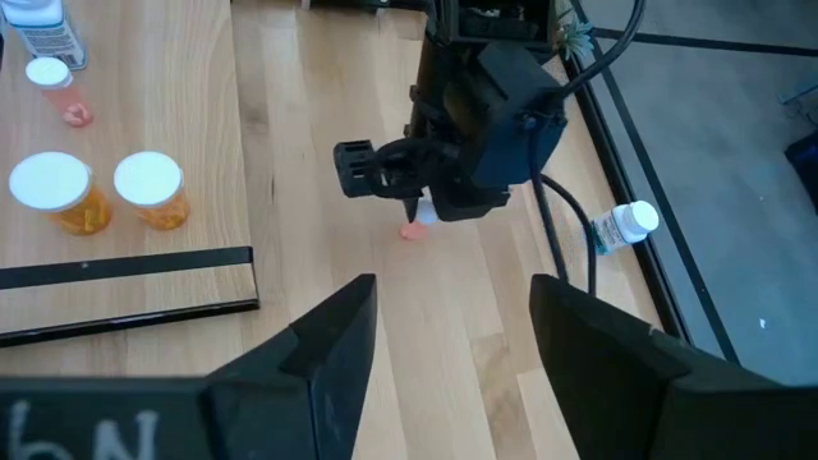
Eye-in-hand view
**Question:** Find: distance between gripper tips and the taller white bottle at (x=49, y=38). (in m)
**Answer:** about 0.437 m

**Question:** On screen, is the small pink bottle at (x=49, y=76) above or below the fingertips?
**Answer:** above

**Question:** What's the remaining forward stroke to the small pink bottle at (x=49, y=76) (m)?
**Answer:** about 0.242 m

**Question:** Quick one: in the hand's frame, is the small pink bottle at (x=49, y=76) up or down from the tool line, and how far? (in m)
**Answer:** 0.052 m up

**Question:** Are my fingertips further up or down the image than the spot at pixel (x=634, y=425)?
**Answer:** up

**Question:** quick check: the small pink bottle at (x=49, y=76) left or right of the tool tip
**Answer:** left

